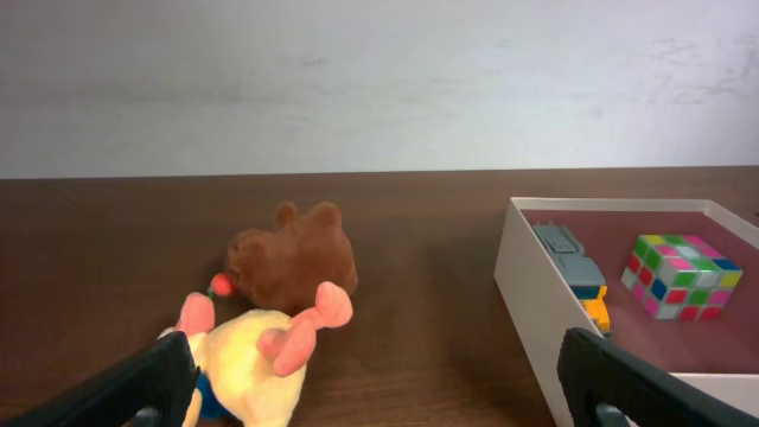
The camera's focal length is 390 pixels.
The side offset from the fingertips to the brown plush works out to 7.9 cm left.
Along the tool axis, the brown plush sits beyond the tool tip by 20.2 cm.
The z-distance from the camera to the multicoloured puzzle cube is 32.2 cm.
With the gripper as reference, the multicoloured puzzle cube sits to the right.
